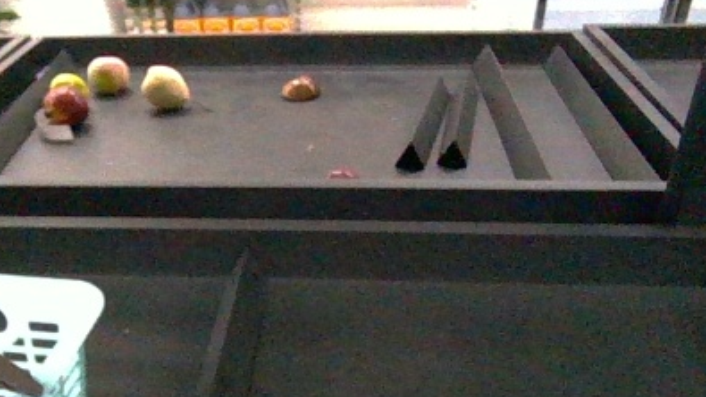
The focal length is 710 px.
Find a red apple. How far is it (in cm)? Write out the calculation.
Pixel: (67, 108)
Edge pixels: (43, 105), (88, 105)
Apparent size = 88 − 43 = 45 px
True size ≈ 7.8 cm
Depth = focal length × true size ÷ apparent size = 710 × 7.8 ÷ 45 = 123.1 cm
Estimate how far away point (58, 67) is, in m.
1.520
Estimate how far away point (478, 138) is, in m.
1.227
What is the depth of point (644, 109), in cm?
108.1
